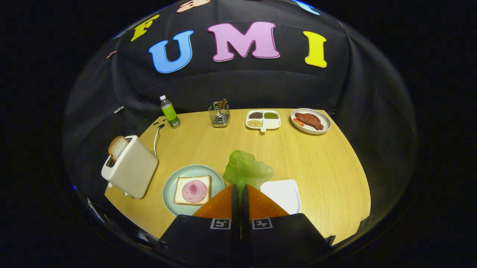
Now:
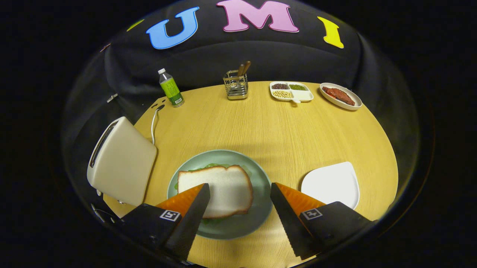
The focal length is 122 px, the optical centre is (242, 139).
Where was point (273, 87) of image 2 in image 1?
[250, 116]
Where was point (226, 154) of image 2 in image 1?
[203, 168]
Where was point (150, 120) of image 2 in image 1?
[153, 137]
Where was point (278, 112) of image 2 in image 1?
[247, 139]
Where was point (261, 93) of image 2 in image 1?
[239, 122]
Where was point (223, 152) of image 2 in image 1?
[201, 166]
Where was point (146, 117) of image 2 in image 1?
[149, 133]
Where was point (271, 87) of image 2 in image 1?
[248, 116]
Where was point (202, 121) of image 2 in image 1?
[192, 142]
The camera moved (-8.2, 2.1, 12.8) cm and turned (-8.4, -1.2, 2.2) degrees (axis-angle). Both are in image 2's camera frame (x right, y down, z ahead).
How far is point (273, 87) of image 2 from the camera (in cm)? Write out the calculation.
In image 1: (250, 116)
Lens distortion: too large to triangulate
Depth: about 44.9 cm
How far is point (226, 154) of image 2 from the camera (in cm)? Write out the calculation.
In image 1: (203, 168)
Lens distortion: too large to triangulate
Depth: about 25.6 cm
